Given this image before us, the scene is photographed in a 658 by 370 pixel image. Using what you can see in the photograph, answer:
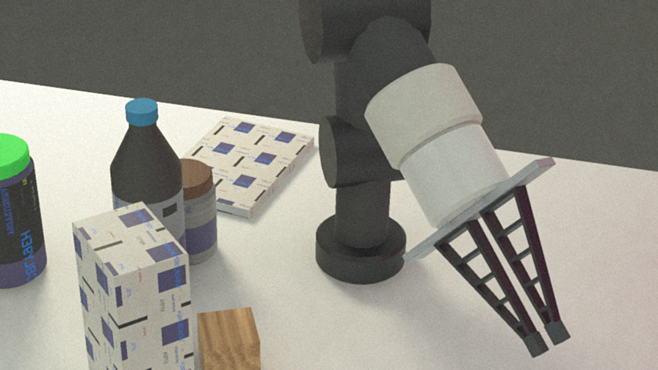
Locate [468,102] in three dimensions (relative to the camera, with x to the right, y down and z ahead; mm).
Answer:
(95, -56, 774)

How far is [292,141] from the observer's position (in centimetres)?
139.3

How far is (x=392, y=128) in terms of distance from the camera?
2.524ft

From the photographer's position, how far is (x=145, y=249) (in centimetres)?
93.4

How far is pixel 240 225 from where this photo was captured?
1.260 metres

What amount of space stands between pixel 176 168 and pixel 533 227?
1.396ft

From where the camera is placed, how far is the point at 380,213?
1155 mm

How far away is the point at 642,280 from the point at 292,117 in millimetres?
1859

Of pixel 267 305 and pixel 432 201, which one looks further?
pixel 267 305

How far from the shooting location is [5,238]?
43.95 inches

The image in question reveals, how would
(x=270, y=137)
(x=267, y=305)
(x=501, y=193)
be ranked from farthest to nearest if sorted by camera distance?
1. (x=270, y=137)
2. (x=267, y=305)
3. (x=501, y=193)

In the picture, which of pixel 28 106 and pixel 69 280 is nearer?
pixel 69 280

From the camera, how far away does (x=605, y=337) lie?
1114 millimetres

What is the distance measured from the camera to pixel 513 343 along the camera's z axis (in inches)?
43.40

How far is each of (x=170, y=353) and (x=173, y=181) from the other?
0.174 meters

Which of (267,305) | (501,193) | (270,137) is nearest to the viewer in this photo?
(501,193)

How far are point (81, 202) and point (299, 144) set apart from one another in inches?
10.71

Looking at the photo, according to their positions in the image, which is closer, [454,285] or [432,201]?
[432,201]

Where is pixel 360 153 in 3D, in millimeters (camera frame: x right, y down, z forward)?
(31, -31, 1099)

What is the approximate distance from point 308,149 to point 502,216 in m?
0.259

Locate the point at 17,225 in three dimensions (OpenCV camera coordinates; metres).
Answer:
(-0.306, 0.040, 1.116)

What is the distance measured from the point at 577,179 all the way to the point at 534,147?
5.070 ft

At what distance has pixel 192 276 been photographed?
3.872 ft
